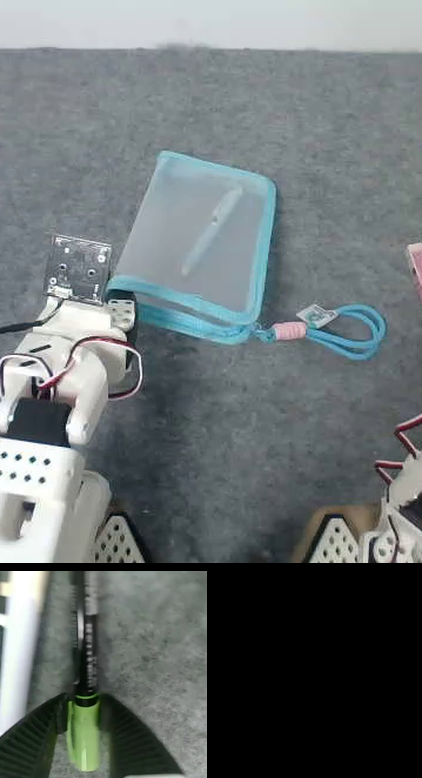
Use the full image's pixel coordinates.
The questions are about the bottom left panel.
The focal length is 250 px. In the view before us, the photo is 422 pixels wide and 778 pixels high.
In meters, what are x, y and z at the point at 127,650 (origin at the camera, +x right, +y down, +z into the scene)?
(0.011, -0.011, 0.112)

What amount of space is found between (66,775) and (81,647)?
0.082 m

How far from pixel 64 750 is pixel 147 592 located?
0.092 meters

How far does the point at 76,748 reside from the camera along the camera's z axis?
12.3 centimetres

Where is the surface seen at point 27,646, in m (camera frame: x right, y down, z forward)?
(-0.031, -0.011, 0.099)

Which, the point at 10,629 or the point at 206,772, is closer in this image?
the point at 10,629

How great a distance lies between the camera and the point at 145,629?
0.353ft

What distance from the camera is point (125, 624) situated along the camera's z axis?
0.348 feet

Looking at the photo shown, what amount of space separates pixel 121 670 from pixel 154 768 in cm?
4.6

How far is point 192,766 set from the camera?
0.477 ft

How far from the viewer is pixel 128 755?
3.64 inches

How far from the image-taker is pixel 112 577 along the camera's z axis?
0.319ft

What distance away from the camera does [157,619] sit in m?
0.106

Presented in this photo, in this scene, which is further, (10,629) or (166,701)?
(166,701)

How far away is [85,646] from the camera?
4.05 inches

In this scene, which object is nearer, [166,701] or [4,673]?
[4,673]

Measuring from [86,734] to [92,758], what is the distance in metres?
0.017
